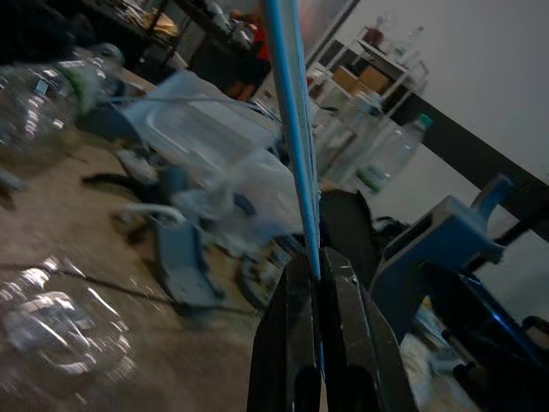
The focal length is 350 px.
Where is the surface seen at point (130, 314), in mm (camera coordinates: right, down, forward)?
(-105, 78, 249)

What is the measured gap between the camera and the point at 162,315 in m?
0.269

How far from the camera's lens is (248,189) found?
37.1 centimetres

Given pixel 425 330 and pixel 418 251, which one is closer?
pixel 418 251

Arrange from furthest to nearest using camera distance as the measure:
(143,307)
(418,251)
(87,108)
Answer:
(87,108), (143,307), (418,251)

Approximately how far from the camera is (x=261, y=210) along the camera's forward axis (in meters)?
0.375

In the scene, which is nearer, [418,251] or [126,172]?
[418,251]

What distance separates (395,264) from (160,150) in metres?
0.297

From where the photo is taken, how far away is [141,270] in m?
0.292

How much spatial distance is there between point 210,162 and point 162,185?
0.056m

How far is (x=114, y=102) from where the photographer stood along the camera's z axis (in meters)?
0.394

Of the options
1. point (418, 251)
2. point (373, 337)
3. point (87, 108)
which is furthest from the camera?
point (87, 108)

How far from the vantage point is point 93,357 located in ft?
0.676

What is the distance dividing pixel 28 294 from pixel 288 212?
0.240m

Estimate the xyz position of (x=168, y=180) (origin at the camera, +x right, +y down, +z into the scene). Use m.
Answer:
(-0.112, -0.025, 0.360)

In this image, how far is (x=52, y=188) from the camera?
0.983ft

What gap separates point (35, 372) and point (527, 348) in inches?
9.85

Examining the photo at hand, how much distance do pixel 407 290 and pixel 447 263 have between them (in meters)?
0.026

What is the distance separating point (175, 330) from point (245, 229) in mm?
140

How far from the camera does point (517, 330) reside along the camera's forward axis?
0.180 meters

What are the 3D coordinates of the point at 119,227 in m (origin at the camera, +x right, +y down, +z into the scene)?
(-0.144, 0.020, 0.318)

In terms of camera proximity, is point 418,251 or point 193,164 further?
point 193,164

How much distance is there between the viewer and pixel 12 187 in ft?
0.880
